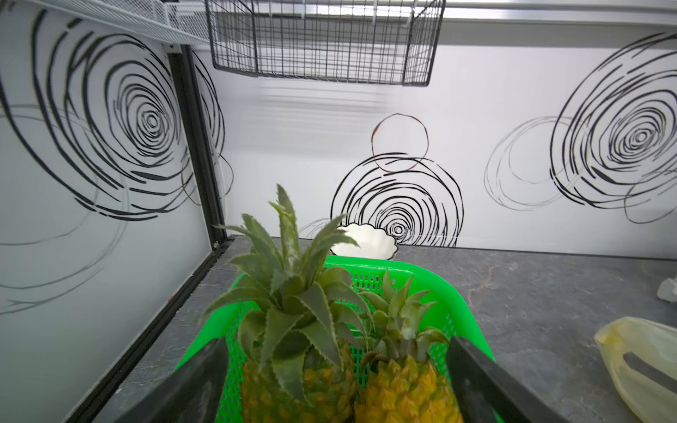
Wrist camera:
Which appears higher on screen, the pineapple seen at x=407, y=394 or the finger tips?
the finger tips

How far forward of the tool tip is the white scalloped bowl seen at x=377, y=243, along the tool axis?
approx. 36.5 cm

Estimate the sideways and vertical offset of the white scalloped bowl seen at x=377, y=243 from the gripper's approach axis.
8.9 cm right and 19.4 cm down

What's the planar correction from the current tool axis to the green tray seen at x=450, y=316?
12.9 cm right and 12.9 cm down

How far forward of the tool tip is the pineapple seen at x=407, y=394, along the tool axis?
approx. 3.9 cm

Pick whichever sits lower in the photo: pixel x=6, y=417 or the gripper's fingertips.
pixel x=6, y=417

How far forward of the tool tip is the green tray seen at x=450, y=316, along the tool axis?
approx. 12.7 cm

